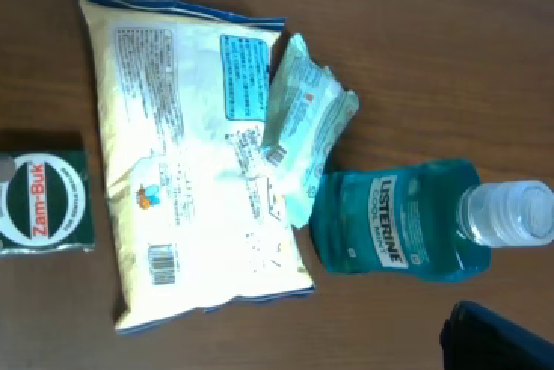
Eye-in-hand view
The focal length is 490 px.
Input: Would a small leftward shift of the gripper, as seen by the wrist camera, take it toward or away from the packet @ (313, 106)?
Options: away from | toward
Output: away from
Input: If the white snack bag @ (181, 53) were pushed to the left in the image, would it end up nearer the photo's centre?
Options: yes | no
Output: no
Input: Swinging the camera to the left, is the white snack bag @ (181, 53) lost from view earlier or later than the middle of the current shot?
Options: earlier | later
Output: later
